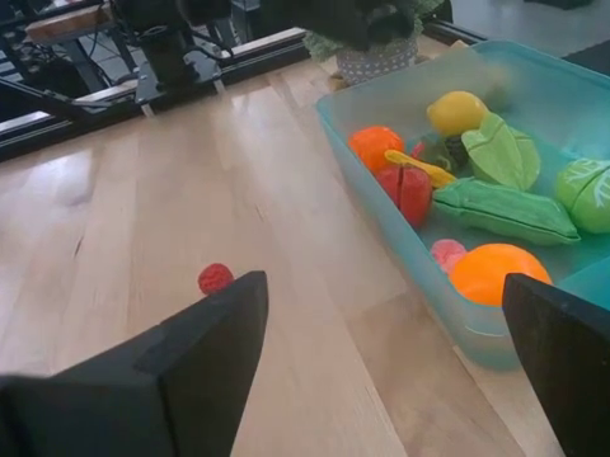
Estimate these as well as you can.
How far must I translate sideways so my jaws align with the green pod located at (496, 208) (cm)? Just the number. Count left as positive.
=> -8.4
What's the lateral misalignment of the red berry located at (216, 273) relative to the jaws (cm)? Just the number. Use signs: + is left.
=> 10.6
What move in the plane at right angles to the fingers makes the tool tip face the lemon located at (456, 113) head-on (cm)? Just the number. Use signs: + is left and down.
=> -8.0, -2.2
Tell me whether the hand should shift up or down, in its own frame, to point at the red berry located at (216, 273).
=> down
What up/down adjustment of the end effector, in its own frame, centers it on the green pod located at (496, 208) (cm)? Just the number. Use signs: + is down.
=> 2.9
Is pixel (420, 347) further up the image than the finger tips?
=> no
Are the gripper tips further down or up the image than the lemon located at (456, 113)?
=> down
